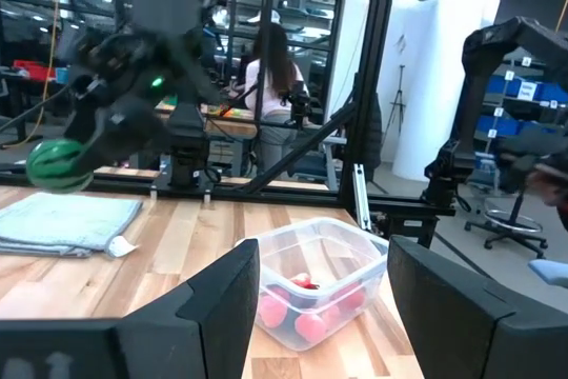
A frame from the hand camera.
- What is the projected distance from the fingertips to the red tomato at column 309, row 324 along the approach direction in cm?
- approximately 16.6 cm
